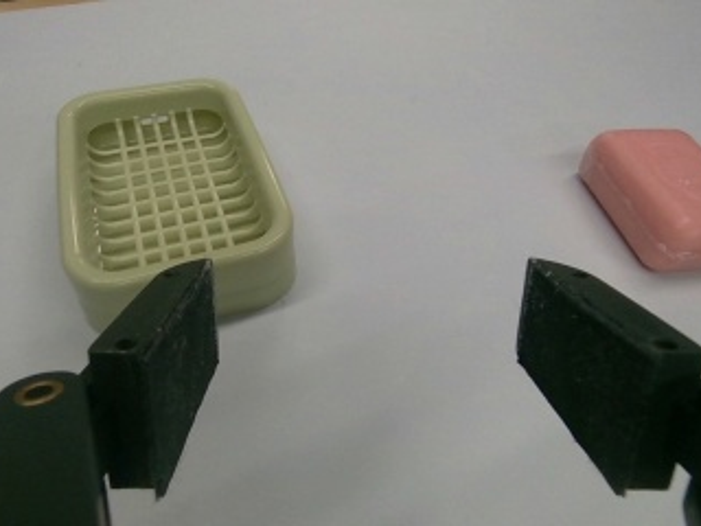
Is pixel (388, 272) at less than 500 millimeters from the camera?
Yep

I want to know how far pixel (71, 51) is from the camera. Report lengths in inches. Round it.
~12 inches

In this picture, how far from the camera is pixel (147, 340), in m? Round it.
~0.07 meters

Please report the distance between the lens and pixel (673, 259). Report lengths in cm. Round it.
~22 centimeters

